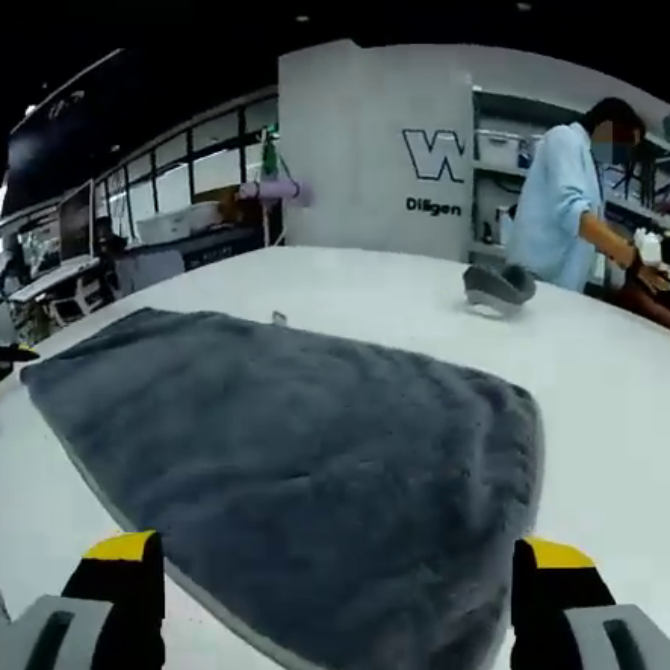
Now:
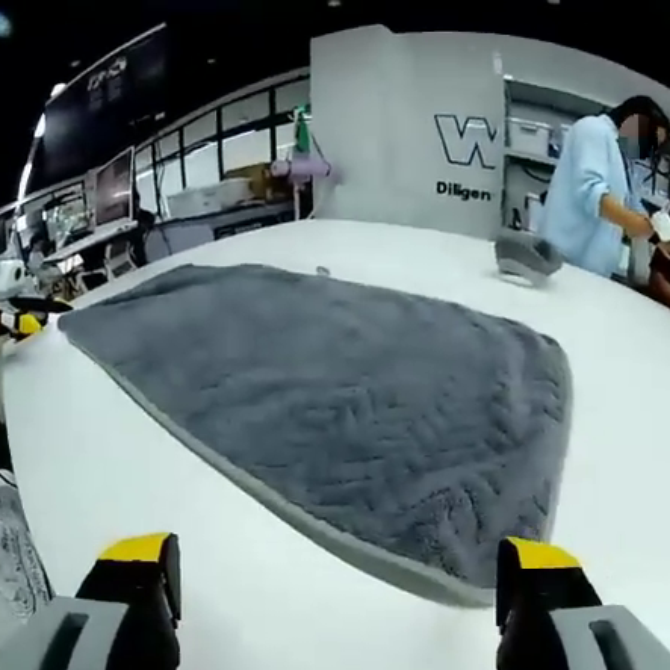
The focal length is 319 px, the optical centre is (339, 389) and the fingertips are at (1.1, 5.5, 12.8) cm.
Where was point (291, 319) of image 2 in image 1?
[242, 384]
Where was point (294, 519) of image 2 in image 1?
[247, 638]
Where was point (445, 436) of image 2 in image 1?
[396, 537]
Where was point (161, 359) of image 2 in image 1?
[111, 434]
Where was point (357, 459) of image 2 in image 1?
[306, 568]
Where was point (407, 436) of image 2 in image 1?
[356, 538]
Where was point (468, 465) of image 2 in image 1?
[420, 574]
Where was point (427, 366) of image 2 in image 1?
[381, 443]
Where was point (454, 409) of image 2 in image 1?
[407, 500]
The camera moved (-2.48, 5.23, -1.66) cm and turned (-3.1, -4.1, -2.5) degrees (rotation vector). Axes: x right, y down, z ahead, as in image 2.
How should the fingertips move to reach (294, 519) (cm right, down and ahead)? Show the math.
Same point in image 1: (247, 638)
Lens distortion: too large to triangulate
Depth by eye ≈ 15.9 cm
Right of the camera ≈ -2.4 cm
Down from the camera ≈ 7.0 cm
Offset = (right, down, depth) − fingertips = (-2.4, 7.0, 15.9) − (1.1, 5.5, 12.8) = (-3.5, 1.5, 3.1) cm
Would the fingertips close on that exact spot? no
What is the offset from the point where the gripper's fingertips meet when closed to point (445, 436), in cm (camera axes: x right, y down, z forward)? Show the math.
Same point in image 1: (396, 537)
Lens distortion: too large to triangulate
Depth by eye ≈ 19.6 cm
Right of the camera ≈ 6.8 cm
Down from the camera ≈ 3.0 cm
Offset = (right, down, depth) − fingertips = (6.8, 3.0, 19.6) − (1.1, 5.5, 12.8) = (5.7, -2.5, 6.8) cm
Would the fingertips close on that exact spot? no
